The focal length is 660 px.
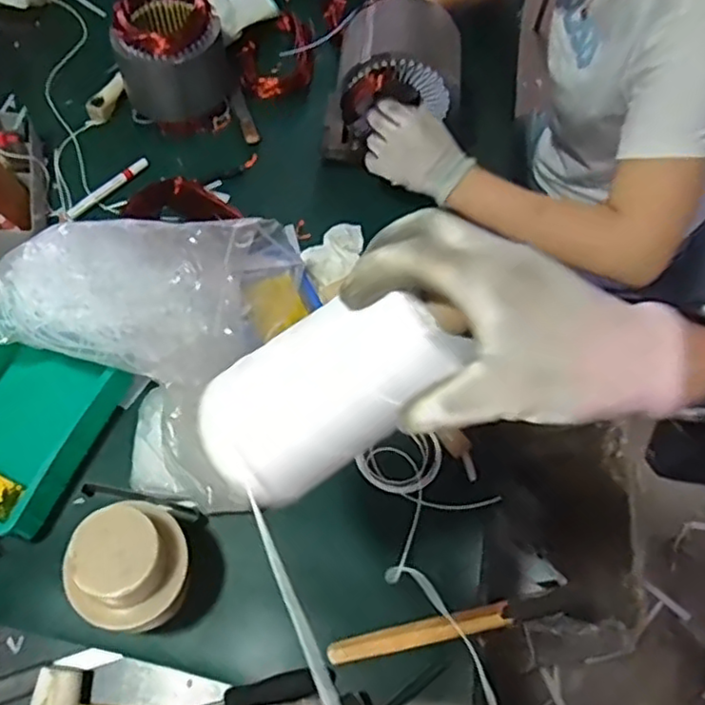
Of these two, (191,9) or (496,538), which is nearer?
(191,9)

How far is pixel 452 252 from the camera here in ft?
1.03

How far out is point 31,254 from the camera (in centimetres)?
70.4

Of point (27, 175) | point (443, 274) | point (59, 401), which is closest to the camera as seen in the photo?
point (443, 274)

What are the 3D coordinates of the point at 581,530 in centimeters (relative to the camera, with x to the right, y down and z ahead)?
(44.4, 35.0, 138.2)

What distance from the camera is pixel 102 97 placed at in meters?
0.97

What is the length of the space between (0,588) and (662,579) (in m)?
1.34

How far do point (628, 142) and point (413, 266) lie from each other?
1.981 feet

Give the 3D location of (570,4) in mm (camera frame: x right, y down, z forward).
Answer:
(303, -496, 972)

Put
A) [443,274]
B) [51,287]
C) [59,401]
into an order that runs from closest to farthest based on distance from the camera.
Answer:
1. [443,274]
2. [51,287]
3. [59,401]

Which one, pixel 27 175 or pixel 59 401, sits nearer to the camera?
pixel 59 401

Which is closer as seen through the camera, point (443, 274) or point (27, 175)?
point (443, 274)

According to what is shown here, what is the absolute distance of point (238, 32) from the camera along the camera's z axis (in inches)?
42.27

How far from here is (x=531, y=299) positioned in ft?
1.02

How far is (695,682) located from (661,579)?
0.637 ft

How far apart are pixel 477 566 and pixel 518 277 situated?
1.678ft

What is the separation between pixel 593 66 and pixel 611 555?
92.3 centimetres

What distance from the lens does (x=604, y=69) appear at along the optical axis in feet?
2.84

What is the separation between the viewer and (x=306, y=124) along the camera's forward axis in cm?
99.5

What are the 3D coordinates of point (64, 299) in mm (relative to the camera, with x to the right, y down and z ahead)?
(-313, -58, 678)

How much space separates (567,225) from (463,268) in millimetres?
538

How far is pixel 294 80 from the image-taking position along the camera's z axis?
1049 mm

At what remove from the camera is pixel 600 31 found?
2.952ft
